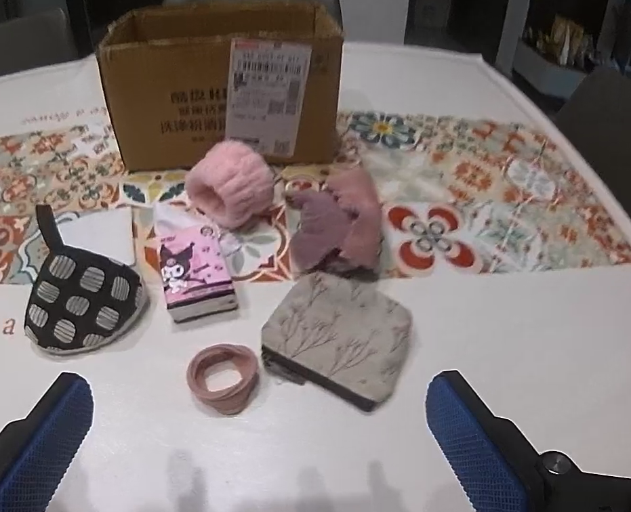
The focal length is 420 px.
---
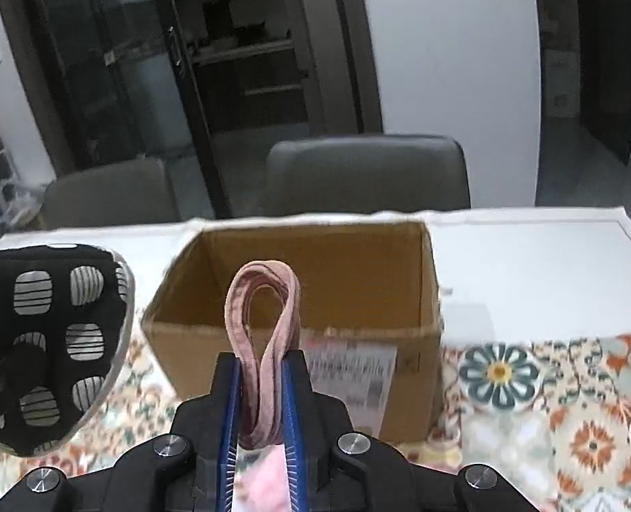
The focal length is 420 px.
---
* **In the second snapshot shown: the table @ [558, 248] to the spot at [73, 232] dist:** 954mm
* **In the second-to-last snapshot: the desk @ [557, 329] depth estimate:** 327mm
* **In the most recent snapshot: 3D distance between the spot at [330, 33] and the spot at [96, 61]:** 1025mm
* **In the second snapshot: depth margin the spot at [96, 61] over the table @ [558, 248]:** 969mm
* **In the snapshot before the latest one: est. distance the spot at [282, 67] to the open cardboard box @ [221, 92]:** 62mm
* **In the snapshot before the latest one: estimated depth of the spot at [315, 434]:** 256mm
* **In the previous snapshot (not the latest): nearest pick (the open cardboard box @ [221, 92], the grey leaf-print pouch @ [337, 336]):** the grey leaf-print pouch
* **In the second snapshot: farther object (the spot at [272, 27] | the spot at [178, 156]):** the spot at [272, 27]
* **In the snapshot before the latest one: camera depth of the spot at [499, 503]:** 72mm
